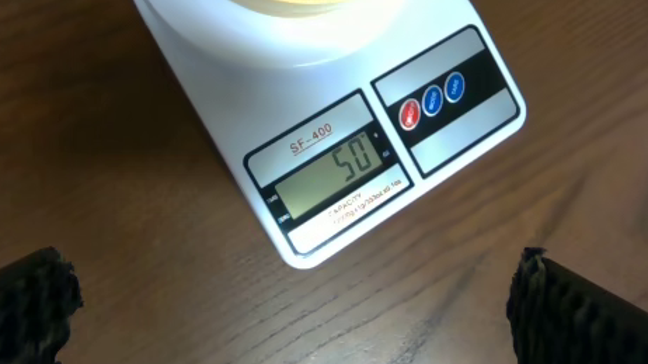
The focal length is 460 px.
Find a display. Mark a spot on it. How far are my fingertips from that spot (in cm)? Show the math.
Where the fingertips would meet: at (292, 282), depth: about 9.5 cm
Display: at (303, 190), depth: about 21.5 cm
Forward = object depth - fingertip depth = 21.5 - 9.5 = 12.0 cm
Right of the fingertips: about 0.4 cm
Down from the fingertips: about -0.1 cm
Distance = sqrt(forward^2 + right^2 + down^2) = sqrt(12.0^2 + 0.4^2 + (-0.1)^2) = 12.0 cm
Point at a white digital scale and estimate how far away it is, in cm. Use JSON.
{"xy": [344, 130], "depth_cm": 22.1}
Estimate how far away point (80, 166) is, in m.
0.221
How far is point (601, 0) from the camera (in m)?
0.280
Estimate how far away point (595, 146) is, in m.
0.262
